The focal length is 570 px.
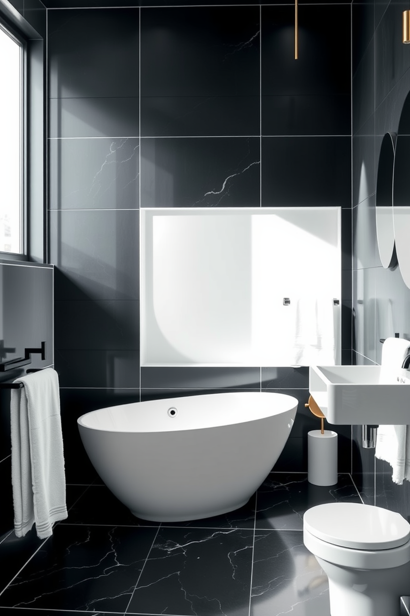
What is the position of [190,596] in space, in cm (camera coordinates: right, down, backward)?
(-6, 130, -257)

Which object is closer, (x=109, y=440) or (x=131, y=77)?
(x=109, y=440)

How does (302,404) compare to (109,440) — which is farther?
(302,404)

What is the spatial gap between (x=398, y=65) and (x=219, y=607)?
2.57 metres

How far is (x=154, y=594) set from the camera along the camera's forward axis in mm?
2587

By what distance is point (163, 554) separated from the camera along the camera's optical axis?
117 inches

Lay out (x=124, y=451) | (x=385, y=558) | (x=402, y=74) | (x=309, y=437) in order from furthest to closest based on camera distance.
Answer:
(x=309, y=437) → (x=124, y=451) → (x=402, y=74) → (x=385, y=558)

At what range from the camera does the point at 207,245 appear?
4.32m

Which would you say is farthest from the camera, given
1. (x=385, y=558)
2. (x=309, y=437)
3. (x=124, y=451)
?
(x=309, y=437)

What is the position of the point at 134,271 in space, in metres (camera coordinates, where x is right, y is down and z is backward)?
(-0.49, -0.25, -4.05)

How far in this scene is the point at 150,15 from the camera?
4.02 m

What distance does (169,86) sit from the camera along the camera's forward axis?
13.2ft

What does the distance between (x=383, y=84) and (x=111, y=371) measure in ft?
8.15

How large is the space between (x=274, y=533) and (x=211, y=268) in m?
1.95

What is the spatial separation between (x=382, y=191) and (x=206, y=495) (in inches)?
75.9

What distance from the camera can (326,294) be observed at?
4248mm

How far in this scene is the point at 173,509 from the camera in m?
3.27

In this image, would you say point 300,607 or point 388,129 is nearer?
point 300,607

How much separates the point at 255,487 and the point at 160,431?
787 mm

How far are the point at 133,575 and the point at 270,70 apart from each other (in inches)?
129

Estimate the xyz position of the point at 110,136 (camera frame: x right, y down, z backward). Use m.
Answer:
(-0.66, -1.20, -4.04)

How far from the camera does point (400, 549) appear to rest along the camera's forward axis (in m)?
2.16

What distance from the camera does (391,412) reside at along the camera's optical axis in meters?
2.02
